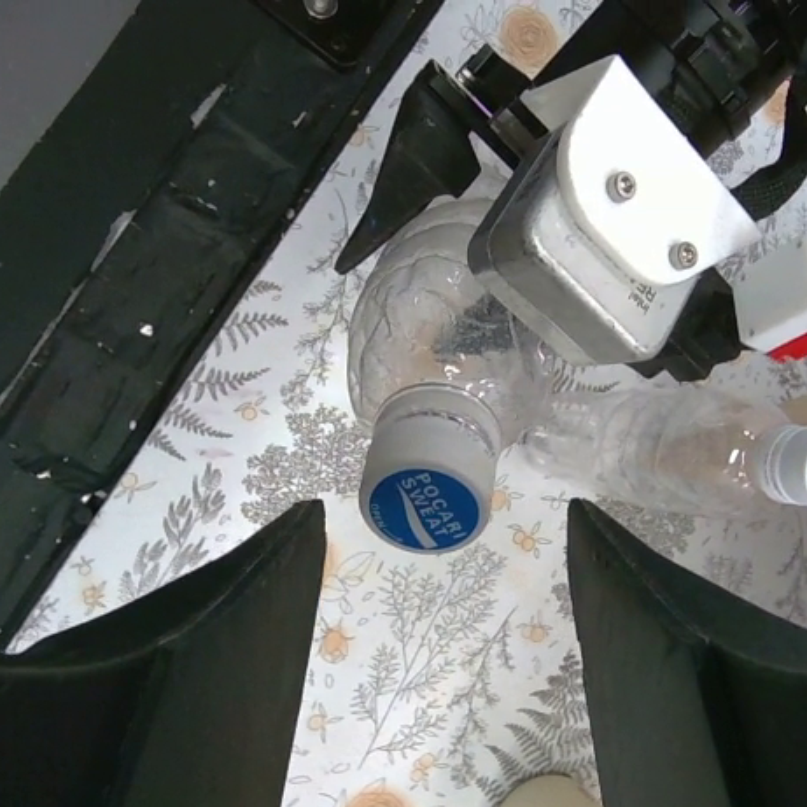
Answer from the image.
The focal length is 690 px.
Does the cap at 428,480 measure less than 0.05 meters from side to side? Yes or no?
Yes.
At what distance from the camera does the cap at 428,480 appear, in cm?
Maybe 14.6 centimeters.
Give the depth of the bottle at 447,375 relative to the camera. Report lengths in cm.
Somewhere near 16.4 centimeters.
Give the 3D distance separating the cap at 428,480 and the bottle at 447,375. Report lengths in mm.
Around 30 millimeters, point to point.
